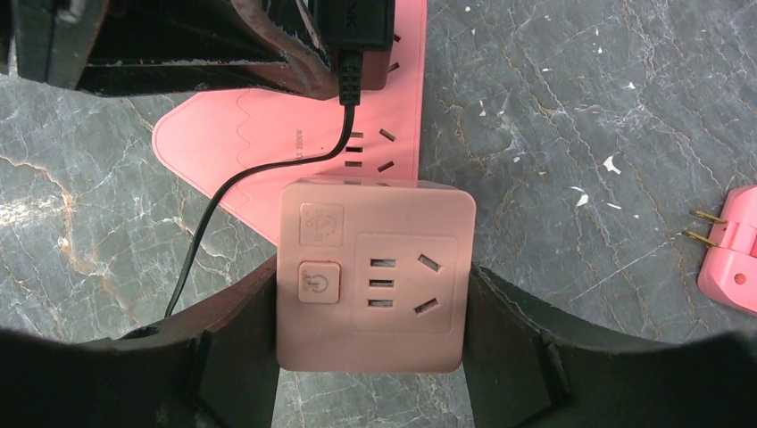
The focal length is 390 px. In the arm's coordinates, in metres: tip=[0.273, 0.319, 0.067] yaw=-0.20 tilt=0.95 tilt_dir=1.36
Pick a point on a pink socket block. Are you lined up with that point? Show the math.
Pink socket block: at (377, 241)
Where the gripper would land if lowered straight down: (372, 258)
Gap right in the picture ≈ 0.001 m
Gap up in the picture ≈ 0.006 m
Picture right, in the arm's axes = (cos(yaw), sin(yaw)) = (cos(-0.20), sin(-0.20)) = (0.980, -0.199)
Picture up, in the arm's axes = (-sin(yaw), cos(yaw)) = (0.199, 0.980)
Move = gap right × picture right + gap up × picture up = 0.001 × (0.980, -0.199) + 0.006 × (0.199, 0.980) = (0.002, 0.006) m
Goal = tip + move = (0.273, 0.319) + (0.002, 0.006) = (0.275, 0.325) m
Distance to move = √(0.002² + 0.006²) = 0.006 m
Lined up (within 0.02 m)? 0.006 < 0.02, so yes
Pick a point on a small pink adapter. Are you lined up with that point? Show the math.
Small pink adapter: at (727, 281)
Where the gripper would land if lowered straight down: (372, 258)
Gap right in the picture ≈ 0.177 m
Gap up in the picture ≈ -0.014 m
Picture right, in the arm's axes = (cos(yaw), sin(yaw)) = (cos(-0.20), sin(-0.20)) = (0.980, -0.199)
Picture up, in the arm's axes = (-sin(yaw), cos(yaw)) = (0.199, 0.980)
Move = gap right × picture right + gap up × picture up = 0.177 × (0.980, -0.199) + (-0.014) × (0.199, 0.980) = (0.171, -0.049) m
Goal = tip + move = (0.273, 0.319) + (0.171, -0.049) = (0.444, 0.270) m
Distance to move = √(0.171² + (-0.049)²) = 0.178 m
Lined up (within 0.02 m)? 0.178 ≥ 0.02, so no
